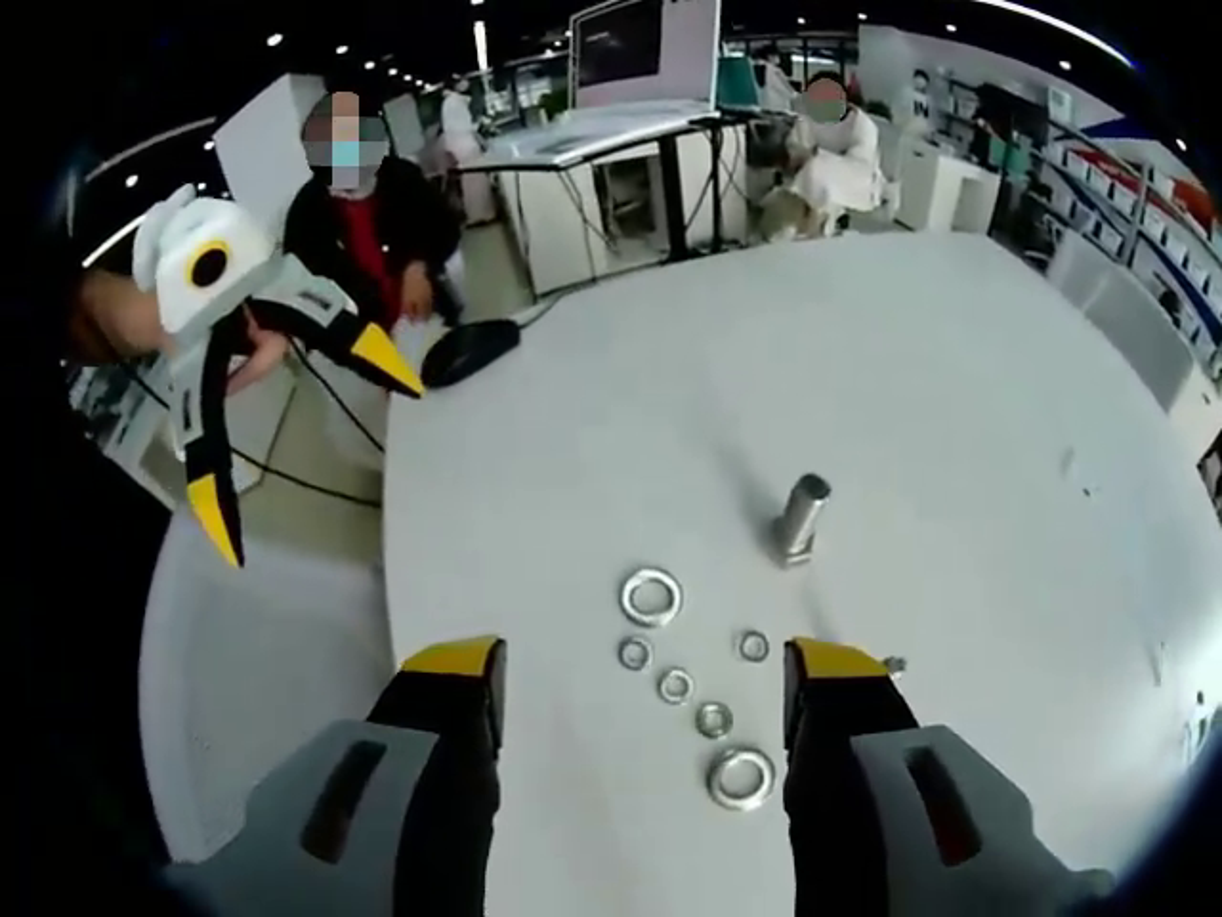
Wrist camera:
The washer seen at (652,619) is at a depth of 22.1 cm.
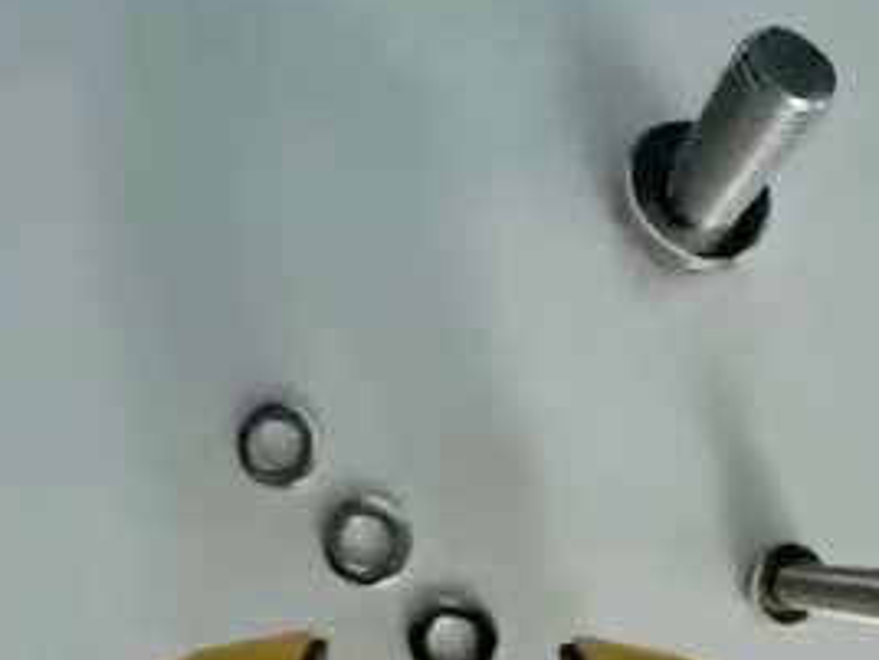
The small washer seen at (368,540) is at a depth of 15.0 cm.
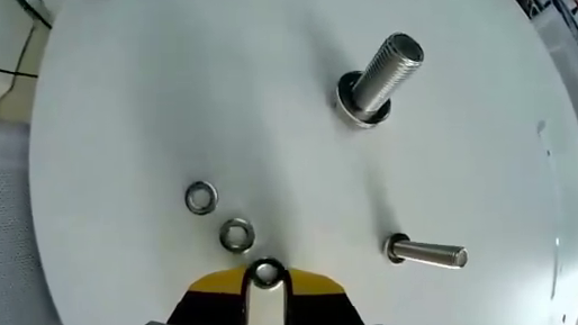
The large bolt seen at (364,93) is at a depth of 11.4 cm.
